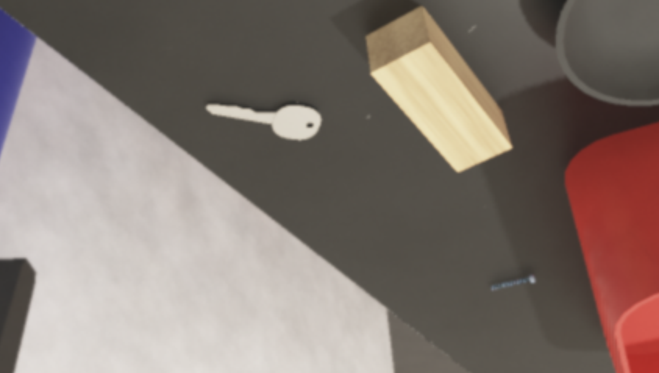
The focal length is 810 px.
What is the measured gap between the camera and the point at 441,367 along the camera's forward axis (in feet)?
6.704

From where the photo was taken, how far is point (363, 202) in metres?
0.435

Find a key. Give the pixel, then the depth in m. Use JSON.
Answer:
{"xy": [281, 119], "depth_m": 0.380}

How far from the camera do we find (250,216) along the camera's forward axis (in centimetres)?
99.2

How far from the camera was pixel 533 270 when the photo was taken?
49.5cm

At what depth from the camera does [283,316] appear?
3.162ft

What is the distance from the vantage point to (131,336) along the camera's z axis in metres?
0.738

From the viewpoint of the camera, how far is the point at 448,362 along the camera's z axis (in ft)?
6.650

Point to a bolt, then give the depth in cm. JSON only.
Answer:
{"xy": [512, 283], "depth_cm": 49.9}

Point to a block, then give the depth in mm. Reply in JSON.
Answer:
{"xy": [438, 89], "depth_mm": 342}

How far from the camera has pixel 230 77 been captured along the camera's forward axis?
362mm
